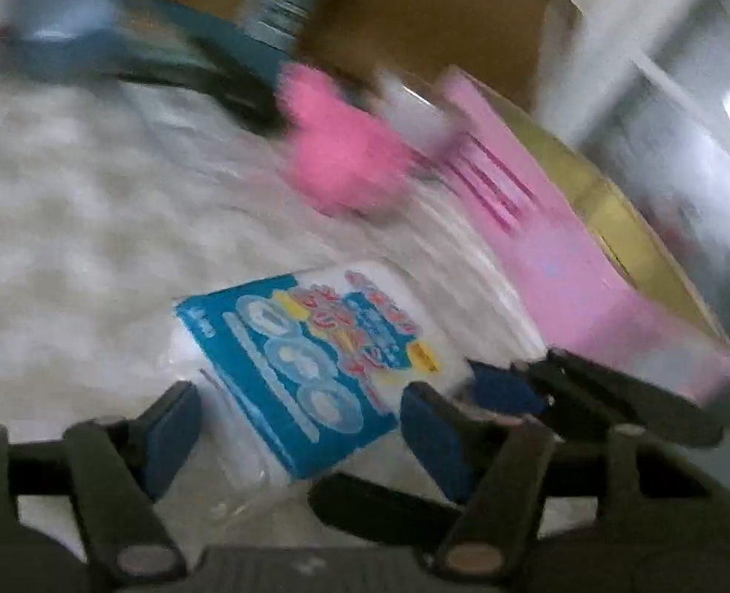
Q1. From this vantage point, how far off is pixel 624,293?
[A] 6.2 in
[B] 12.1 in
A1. B

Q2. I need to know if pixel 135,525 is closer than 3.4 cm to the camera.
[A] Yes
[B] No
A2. B

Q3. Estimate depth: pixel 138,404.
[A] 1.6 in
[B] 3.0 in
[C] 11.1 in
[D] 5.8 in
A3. D

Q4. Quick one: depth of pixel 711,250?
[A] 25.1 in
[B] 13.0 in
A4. A

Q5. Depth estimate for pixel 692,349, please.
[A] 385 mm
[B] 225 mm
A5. A

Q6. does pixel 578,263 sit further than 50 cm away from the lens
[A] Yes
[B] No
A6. B

